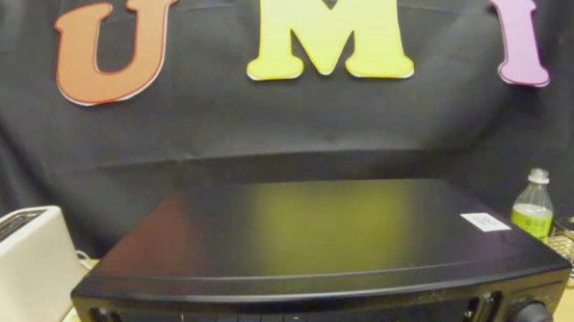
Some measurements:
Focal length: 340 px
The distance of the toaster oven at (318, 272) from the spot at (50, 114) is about 730 millimeters.
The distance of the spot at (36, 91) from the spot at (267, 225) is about 716 millimeters.
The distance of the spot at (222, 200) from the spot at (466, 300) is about 231 millimeters.
